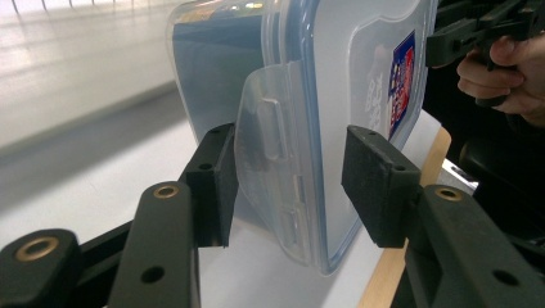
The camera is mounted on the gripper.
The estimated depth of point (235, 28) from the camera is 10.3 centimetres.
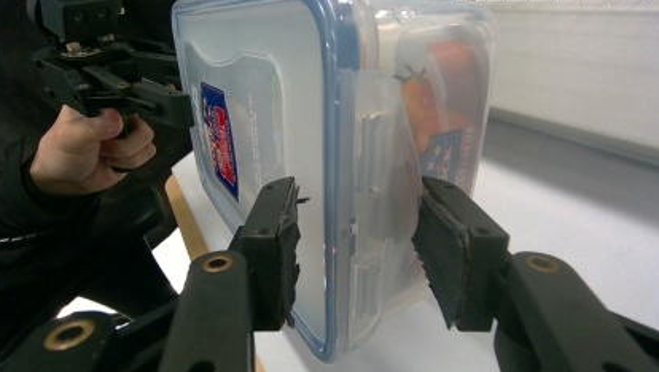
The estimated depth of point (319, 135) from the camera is 9.5 centimetres.
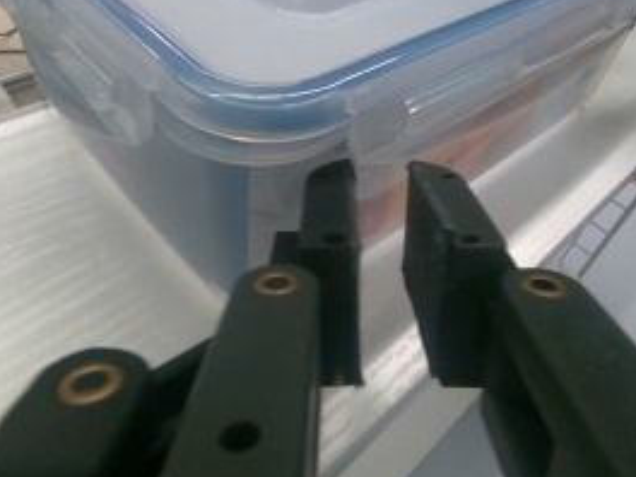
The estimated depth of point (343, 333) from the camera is 8.4 centimetres.
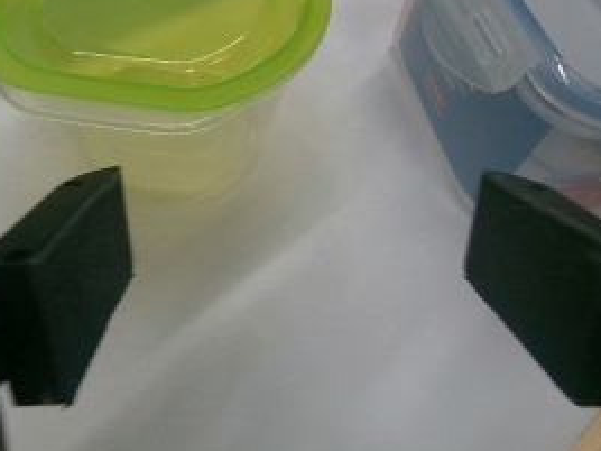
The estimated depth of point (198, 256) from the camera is 16.1 centimetres.
